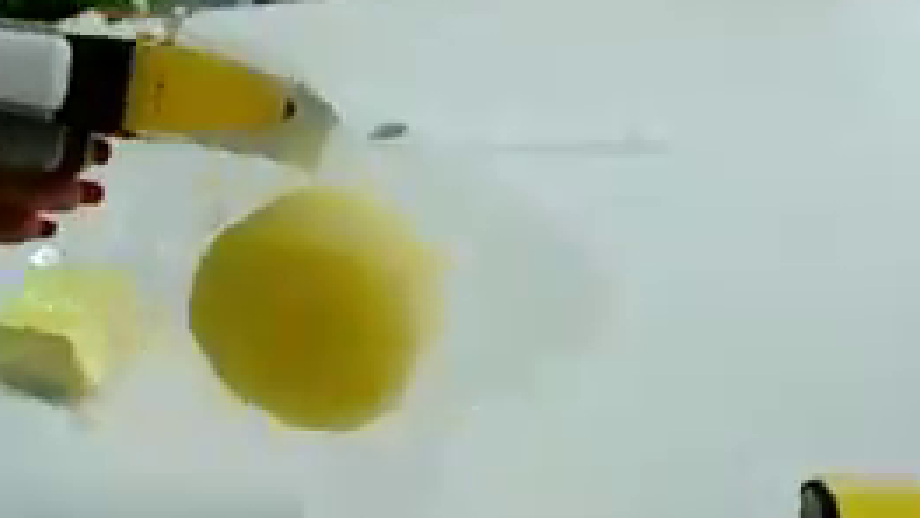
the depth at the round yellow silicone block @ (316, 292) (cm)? roughly 20.6 centimetres
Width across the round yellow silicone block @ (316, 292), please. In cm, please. roughly 7.0 centimetres
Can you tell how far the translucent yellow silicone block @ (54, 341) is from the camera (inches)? roughly 14.6 inches
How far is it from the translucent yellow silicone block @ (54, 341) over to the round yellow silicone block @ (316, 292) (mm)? roughly 236 millimetres
